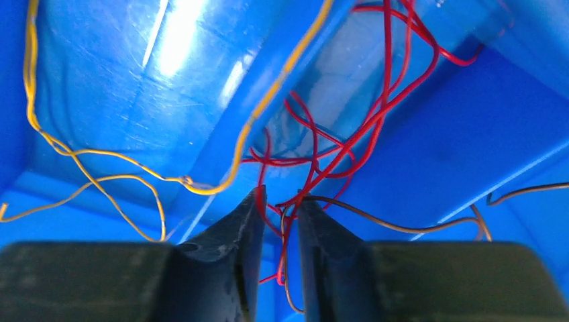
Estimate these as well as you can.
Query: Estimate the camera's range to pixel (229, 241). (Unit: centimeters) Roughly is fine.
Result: 8 centimeters.
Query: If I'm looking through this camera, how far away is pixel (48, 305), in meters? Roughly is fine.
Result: 0.03 meters.
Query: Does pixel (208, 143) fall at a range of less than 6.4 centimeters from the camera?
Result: No.
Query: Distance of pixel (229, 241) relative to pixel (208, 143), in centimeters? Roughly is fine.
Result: 8 centimeters.
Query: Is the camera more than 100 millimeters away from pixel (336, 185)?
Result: Yes.
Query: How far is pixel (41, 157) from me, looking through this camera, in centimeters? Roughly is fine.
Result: 16 centimeters.
